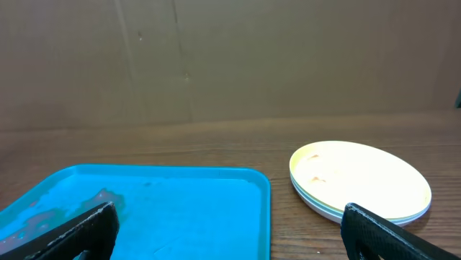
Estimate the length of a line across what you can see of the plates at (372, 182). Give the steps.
Physical span ~ 18.0 cm
Edge pixels: (291, 180), (428, 185)
Span in the image = sqrt((428 - 291)**2 + (185 - 180)**2) = 137 px
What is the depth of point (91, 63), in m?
0.621
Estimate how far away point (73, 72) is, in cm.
63.7
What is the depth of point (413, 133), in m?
0.477
